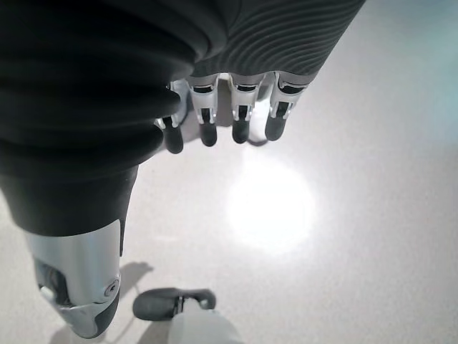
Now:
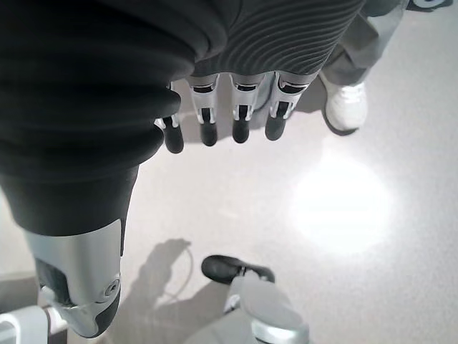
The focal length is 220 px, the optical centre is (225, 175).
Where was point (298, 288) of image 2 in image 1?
[239, 302]
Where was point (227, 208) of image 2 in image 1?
[157, 233]
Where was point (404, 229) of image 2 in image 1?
[319, 224]
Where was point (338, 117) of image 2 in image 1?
[252, 130]
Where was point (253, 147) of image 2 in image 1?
[178, 165]
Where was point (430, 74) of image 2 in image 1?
[320, 89]
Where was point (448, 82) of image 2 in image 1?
[334, 95]
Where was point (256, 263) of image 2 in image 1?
[194, 287]
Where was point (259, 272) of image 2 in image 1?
[198, 298]
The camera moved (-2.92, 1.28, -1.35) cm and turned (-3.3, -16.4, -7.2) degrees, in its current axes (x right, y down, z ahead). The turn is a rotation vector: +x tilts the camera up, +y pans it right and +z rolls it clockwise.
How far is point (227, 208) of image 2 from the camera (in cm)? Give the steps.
In image 1: (157, 233)
Lens distortion: small
Corrected for the turn = (157, 233) rotated by (3.3, 16.4, 7.2) degrees = (217, 213)
Shift in x = 217 - 227 = -10 px
Pixels from centre = 217 - 225 = -8 px
Depth = (focal length × move right - pixels from centre × move ahead) / shift = (220 × (-2.92) - (-8) × (-1.35)) / (-10) = (-642.4 - 10.8) / (-10) = -653.2 / (-10) = 65.3 cm
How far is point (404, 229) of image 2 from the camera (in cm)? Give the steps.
In image 1: (319, 224)
Lens distortion: small
Corrected for the turn = (319, 224) rotated by (3.3, 16.4, 7.2) degrees = (396, 236)
Shift in x = 396 - 404 = -8 px, too small to triangulate
Depth by eye ≈ 52.6 cm
